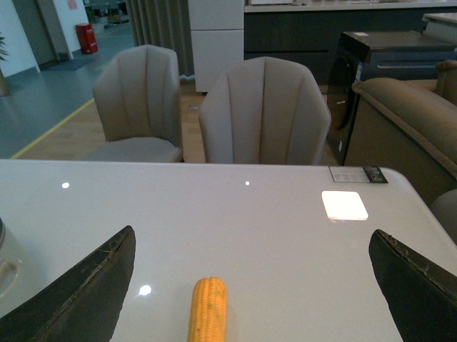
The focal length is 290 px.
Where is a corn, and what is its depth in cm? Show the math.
Pixel: (208, 308)
Endpoints: (190, 308), (226, 309)
Apparent size = sqrt((226 - 190)^2 + (309 - 308)^2) = 36 px
Real size ≈ 4.9 cm
Distance = focal length * real size / apparent size = 290 * 4.9 / 36 = 39.5 cm
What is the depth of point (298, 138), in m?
1.087
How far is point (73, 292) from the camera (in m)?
0.068
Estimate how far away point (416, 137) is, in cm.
111.8
